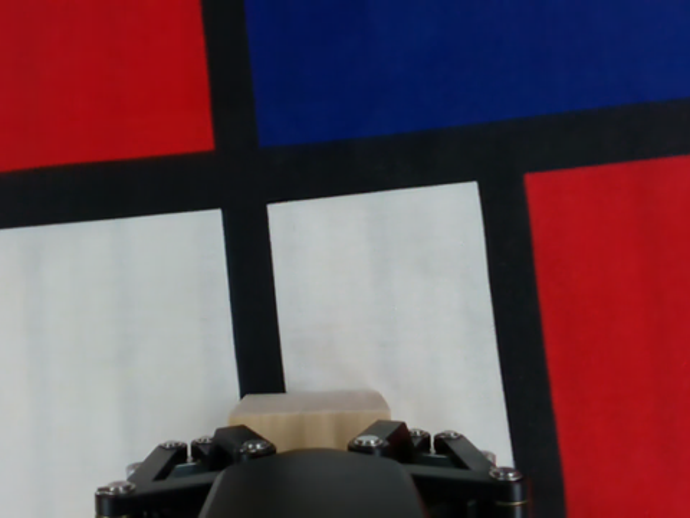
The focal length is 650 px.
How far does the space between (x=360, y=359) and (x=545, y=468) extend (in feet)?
0.315

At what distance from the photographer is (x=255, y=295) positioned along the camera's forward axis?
30.0 centimetres

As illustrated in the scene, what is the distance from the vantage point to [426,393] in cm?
29.8

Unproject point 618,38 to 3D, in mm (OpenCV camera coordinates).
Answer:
(127, -103, 311)

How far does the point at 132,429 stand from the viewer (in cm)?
29.4

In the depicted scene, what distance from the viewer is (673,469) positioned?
298mm

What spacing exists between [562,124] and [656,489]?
170 millimetres

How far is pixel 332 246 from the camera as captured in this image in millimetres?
302

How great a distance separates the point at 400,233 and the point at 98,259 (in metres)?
0.142

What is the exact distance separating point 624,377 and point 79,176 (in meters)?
0.268

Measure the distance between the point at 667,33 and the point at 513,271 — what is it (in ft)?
0.433

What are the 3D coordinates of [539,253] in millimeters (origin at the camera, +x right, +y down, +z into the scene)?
(89, -2, 303)

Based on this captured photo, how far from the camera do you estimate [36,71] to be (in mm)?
305

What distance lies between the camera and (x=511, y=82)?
309 mm

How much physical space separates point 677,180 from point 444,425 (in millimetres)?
154

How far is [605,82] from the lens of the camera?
309 millimetres

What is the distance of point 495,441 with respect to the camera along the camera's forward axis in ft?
0.974

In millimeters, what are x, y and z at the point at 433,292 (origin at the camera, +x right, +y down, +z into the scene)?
(41, 16, 301)
